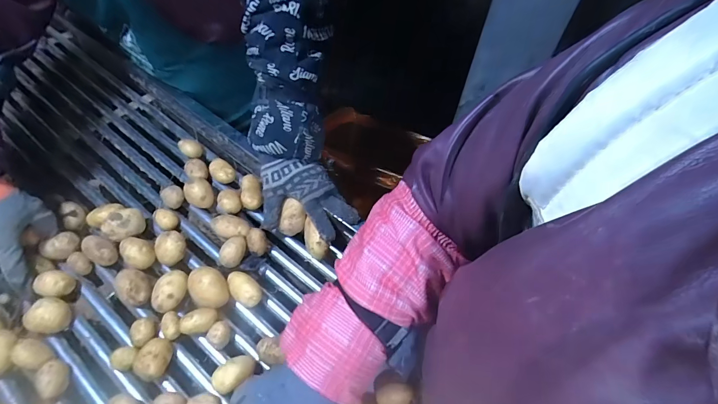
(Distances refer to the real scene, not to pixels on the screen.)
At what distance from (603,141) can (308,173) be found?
424 millimetres

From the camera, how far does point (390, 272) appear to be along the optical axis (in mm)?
345

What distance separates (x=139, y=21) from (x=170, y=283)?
0.417 m

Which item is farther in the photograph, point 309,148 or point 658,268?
point 309,148

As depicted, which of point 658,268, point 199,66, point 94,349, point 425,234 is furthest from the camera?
point 199,66

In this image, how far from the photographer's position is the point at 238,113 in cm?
72.3

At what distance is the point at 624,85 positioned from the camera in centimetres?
16.3

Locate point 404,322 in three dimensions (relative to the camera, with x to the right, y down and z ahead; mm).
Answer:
(46, 121, 353)

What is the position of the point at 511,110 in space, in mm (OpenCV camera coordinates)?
(103, -62, 238)

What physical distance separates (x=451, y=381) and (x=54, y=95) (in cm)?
89.4

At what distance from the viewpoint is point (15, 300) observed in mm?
488

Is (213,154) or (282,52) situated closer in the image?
(282,52)

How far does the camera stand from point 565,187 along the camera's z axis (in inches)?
7.72

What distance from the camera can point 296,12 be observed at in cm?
47.6

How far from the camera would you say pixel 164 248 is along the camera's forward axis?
51.2 centimetres

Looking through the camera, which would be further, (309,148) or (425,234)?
(309,148)

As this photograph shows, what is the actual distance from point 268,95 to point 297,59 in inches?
2.80

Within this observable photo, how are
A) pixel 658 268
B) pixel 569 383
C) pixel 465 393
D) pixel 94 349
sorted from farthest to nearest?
pixel 94 349
pixel 465 393
pixel 569 383
pixel 658 268

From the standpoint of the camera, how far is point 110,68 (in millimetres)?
763

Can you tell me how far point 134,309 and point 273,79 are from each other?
14.75 inches

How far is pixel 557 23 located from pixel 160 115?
0.702 m

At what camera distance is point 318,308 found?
35.5 centimetres

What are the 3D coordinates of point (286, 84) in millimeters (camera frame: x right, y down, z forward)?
(-105, -171, 512)
